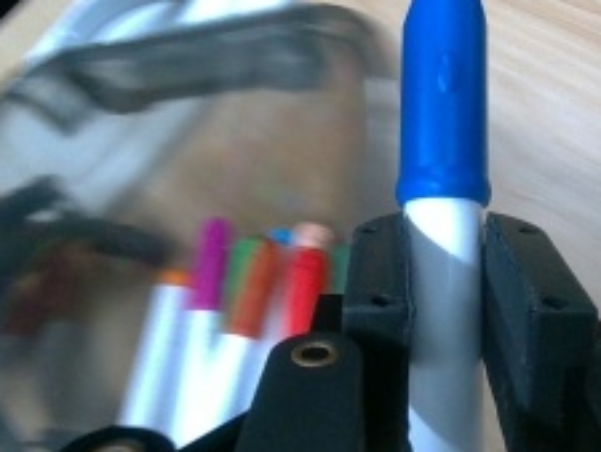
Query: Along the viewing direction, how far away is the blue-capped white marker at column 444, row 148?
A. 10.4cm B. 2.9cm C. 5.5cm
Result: A. 10.4cm
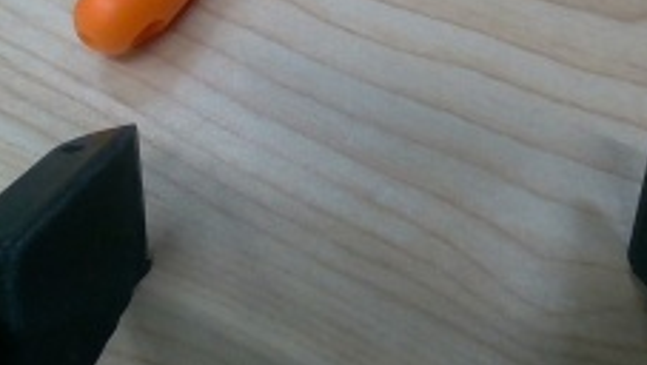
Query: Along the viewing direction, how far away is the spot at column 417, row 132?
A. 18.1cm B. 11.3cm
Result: B. 11.3cm
